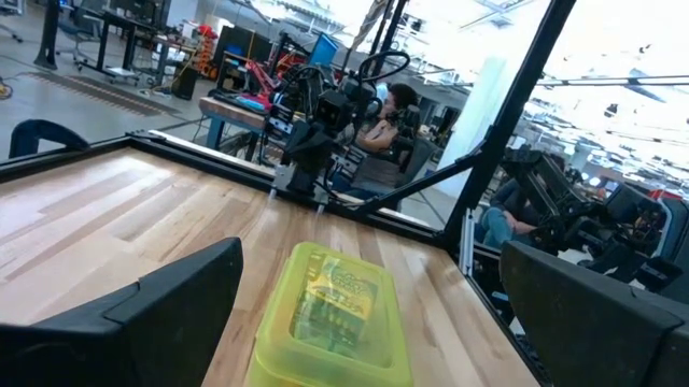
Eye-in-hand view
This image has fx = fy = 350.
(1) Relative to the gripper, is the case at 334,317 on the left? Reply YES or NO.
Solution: YES
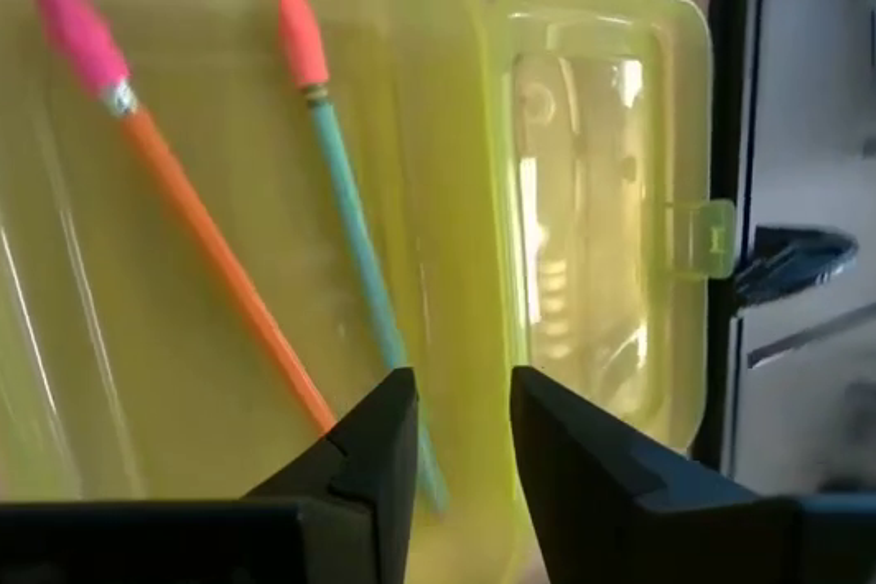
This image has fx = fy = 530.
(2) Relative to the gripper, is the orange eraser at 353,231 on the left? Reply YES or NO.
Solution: YES
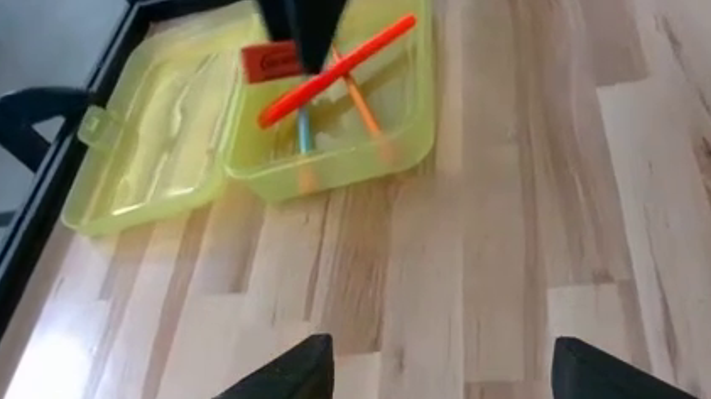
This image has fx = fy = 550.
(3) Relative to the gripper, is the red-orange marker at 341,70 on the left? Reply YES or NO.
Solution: YES
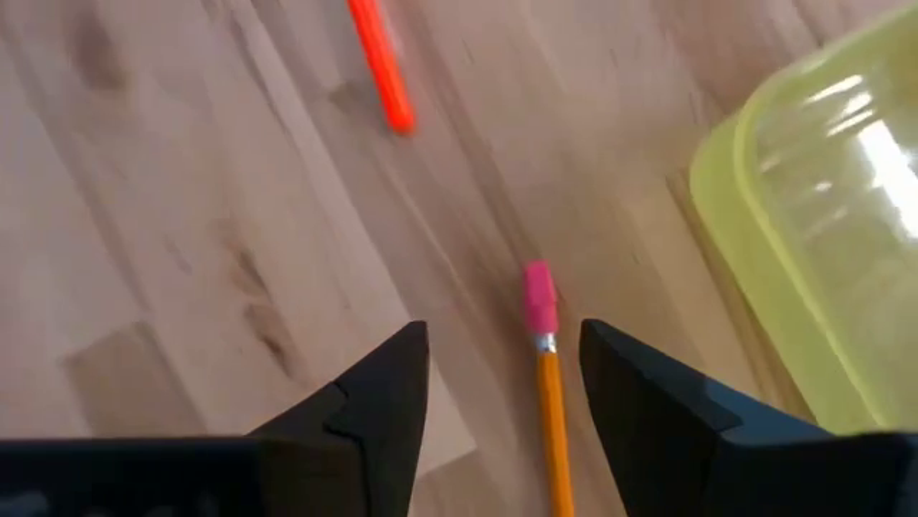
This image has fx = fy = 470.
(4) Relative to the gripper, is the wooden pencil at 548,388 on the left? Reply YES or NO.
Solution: NO
